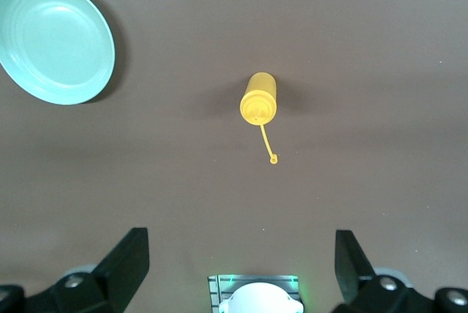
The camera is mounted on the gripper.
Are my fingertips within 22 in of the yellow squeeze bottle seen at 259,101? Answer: Yep
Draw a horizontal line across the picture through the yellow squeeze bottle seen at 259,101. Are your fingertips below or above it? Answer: Below
